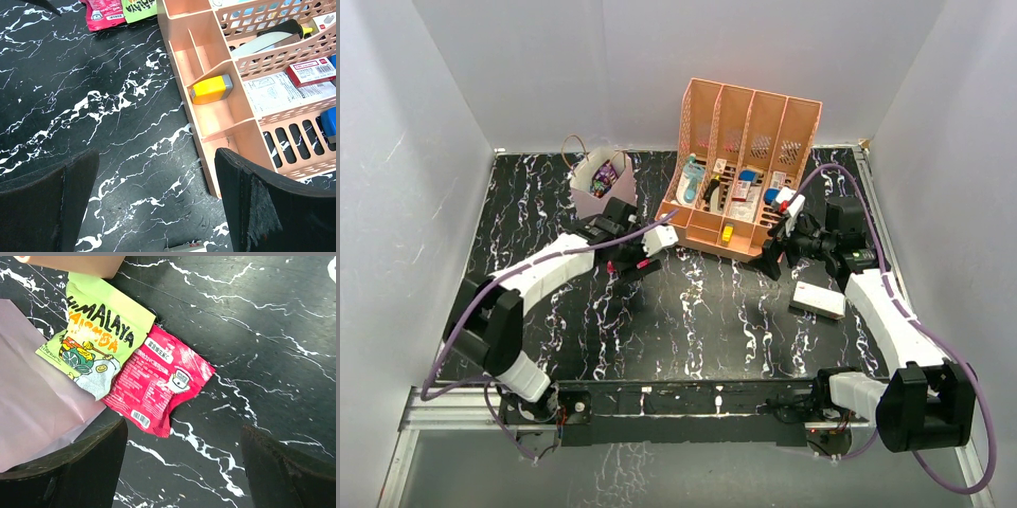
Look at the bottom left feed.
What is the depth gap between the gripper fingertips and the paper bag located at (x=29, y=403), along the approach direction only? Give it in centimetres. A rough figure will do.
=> 4 cm
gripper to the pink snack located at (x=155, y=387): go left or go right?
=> left
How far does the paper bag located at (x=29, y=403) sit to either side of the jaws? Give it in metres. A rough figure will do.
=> 0.13 m to the left
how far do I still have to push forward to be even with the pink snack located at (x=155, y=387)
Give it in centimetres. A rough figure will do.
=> 7 cm
